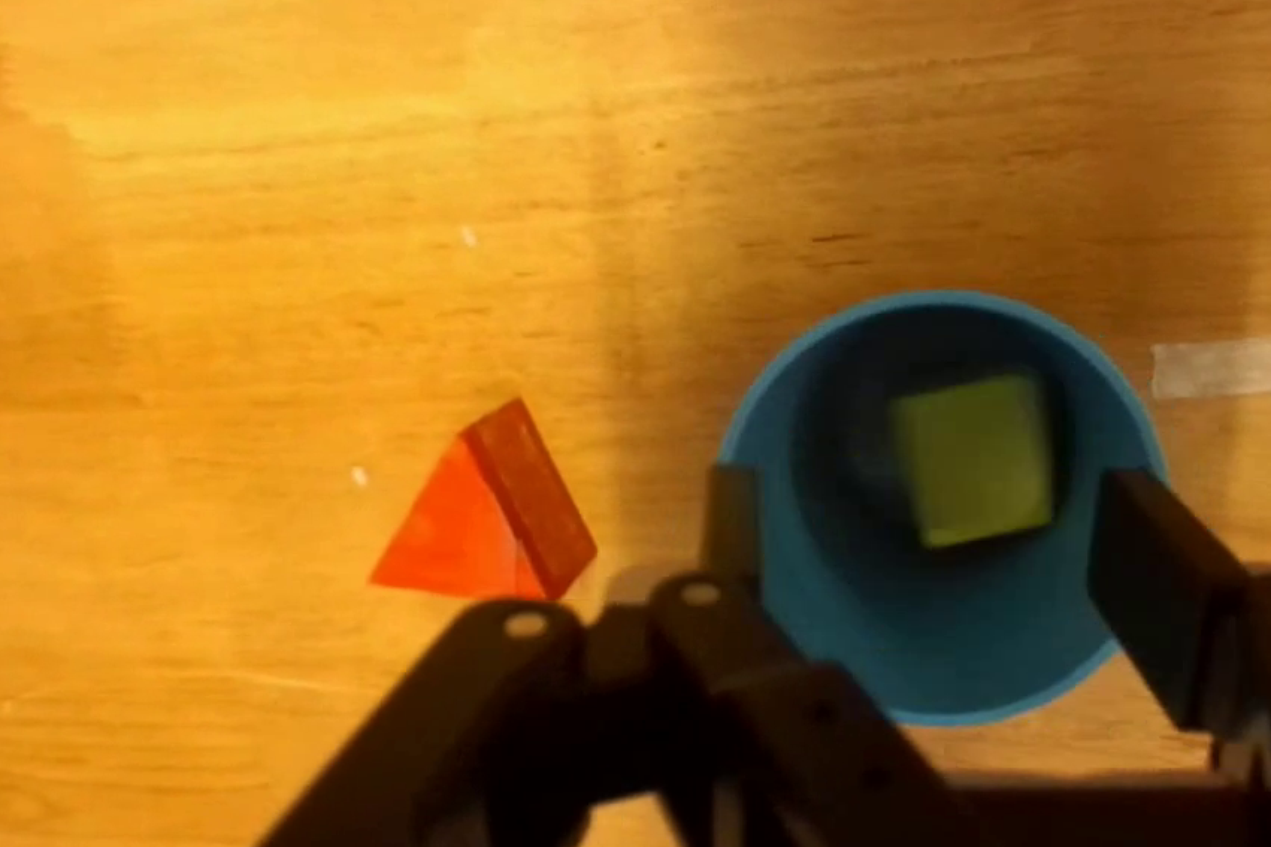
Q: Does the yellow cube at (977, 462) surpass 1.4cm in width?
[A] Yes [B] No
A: [A] Yes
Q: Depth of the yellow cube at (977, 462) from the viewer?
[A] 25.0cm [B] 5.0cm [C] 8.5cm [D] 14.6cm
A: [A] 25.0cm
